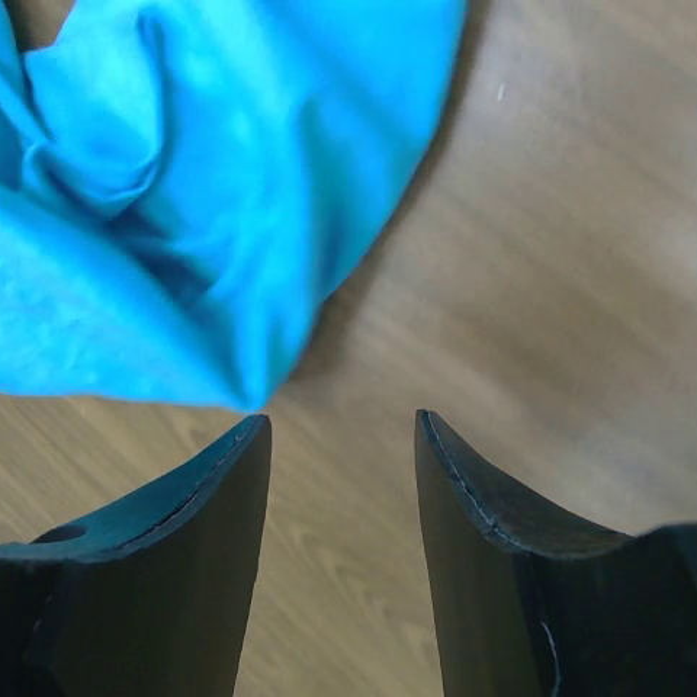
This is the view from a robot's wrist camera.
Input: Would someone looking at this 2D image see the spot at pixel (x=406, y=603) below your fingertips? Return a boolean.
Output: True.
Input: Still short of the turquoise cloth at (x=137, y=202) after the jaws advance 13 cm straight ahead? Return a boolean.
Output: false
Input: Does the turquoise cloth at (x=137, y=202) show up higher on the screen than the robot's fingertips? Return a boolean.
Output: True.
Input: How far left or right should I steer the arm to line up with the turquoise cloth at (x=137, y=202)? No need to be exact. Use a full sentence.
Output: For the fingers to line up with the turquoise cloth at (x=137, y=202), the hand should shift 7 cm left.
